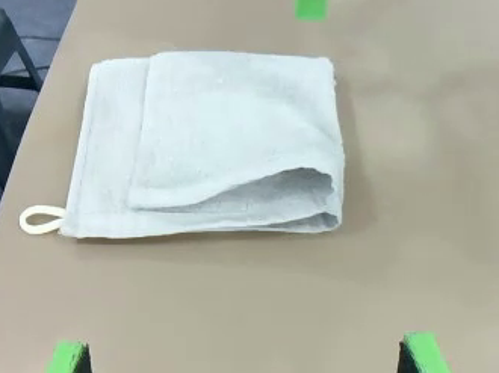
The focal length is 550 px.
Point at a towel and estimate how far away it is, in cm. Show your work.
Location: (204, 139)
Endpoints: (79, 147), (341, 139)
Apparent span = √((341 - 79)² + (147 - 139)²) = 262 px
Real span ≈ 20.7 cm
Distance = focal length · real span / apparent span = 550 · 20.7 / 262 = 43.5 cm
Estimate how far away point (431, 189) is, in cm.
41.1
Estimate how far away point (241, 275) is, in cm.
36.5
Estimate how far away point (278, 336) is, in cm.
34.1
